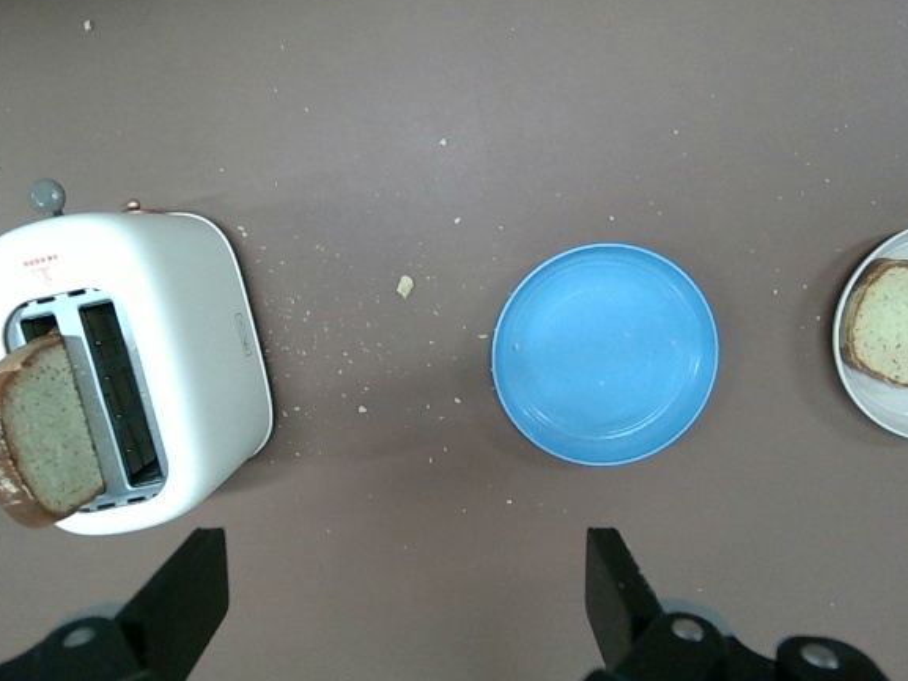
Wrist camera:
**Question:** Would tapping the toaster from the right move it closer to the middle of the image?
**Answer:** no

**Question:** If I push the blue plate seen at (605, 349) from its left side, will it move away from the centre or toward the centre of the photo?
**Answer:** away from the centre

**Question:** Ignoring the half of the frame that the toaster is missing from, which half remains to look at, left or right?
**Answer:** left

